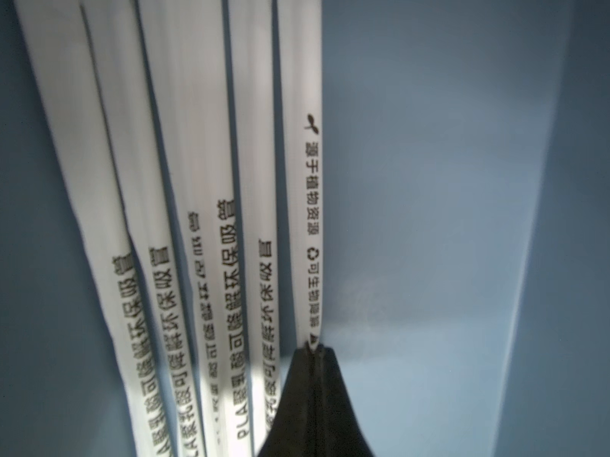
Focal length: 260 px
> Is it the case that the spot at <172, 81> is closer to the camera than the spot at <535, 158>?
Yes.
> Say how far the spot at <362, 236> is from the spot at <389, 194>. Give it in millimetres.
17
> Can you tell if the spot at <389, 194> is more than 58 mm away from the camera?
Yes.
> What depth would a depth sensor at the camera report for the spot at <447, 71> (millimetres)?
82
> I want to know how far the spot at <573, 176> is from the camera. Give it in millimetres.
85
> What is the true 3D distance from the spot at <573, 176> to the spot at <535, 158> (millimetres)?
12
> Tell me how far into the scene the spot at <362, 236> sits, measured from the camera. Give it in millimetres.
92
